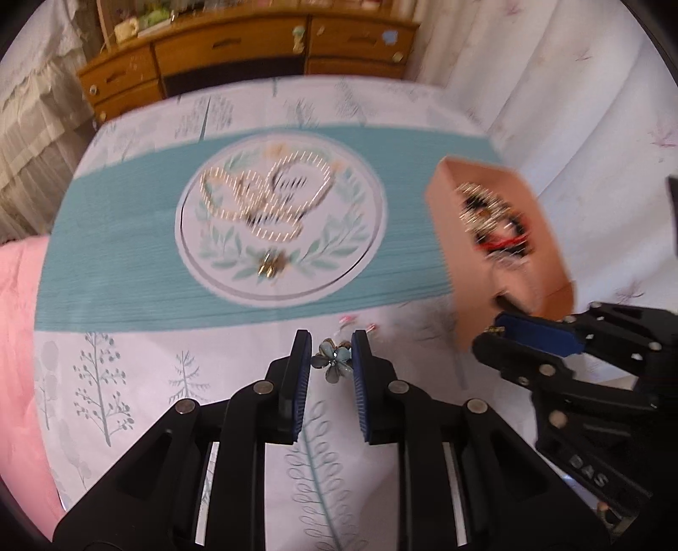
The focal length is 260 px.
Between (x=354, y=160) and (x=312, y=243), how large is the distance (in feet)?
0.385

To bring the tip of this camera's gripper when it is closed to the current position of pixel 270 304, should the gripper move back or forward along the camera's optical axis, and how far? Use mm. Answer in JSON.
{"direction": "forward", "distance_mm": 68}

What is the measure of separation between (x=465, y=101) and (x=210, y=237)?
2.245 ft

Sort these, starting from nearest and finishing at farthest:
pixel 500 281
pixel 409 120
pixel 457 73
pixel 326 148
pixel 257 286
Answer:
pixel 257 286
pixel 500 281
pixel 326 148
pixel 409 120
pixel 457 73

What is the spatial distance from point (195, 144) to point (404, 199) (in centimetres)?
26.1

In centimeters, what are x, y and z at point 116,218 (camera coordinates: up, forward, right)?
(5.5, 21.7, -24.4)

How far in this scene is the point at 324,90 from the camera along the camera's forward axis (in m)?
0.342

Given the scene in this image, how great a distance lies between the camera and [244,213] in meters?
0.232

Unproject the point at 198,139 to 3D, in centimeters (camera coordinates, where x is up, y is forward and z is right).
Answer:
(16.1, 27.3, -17.0)

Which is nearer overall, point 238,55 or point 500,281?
point 500,281

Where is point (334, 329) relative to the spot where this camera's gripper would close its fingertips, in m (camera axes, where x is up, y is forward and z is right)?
(-0.014, 0.065, 0.002)

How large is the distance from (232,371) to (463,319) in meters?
0.191

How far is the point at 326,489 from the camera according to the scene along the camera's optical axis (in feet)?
0.464

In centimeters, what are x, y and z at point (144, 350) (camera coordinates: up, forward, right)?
(-7.1, 16.9, -15.8)

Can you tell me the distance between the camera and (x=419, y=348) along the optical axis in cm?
19.5

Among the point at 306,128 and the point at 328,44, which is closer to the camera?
the point at 306,128

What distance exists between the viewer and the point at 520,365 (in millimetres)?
94

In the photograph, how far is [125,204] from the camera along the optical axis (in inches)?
8.86

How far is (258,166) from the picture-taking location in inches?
10.16

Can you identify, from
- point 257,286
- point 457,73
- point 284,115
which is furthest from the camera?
point 457,73

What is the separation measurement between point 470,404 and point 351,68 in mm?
957

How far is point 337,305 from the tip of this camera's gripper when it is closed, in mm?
74

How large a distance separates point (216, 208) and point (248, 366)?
0.490 ft

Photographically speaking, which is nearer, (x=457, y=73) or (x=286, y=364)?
(x=286, y=364)

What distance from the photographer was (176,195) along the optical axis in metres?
0.235

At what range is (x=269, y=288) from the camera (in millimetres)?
205

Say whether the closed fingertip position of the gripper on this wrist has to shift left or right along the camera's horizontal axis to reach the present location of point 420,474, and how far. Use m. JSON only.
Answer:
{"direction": "right", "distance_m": 0.021}
